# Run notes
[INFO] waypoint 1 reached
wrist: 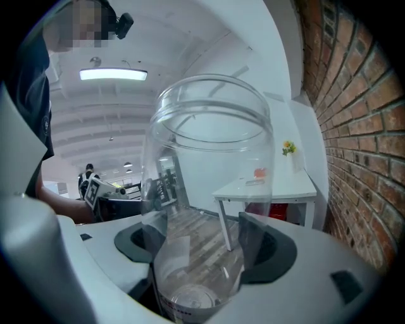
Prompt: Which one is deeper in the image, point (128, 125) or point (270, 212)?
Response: point (128, 125)

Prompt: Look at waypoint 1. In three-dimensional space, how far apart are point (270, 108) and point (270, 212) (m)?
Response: 1.064

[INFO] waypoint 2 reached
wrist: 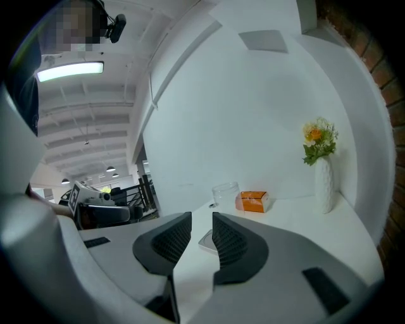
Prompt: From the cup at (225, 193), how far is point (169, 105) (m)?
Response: 1.124

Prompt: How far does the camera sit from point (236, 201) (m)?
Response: 0.216

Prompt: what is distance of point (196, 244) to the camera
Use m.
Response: 0.302

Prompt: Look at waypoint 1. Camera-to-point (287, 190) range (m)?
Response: 0.491

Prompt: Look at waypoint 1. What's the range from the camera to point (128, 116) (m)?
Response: 2.781

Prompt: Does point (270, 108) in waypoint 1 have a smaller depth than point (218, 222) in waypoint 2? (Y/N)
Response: N.

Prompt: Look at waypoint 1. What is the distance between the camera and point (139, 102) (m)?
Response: 2.365

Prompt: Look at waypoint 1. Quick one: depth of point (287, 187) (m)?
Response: 0.519

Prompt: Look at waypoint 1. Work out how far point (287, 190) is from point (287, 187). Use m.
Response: 0.041

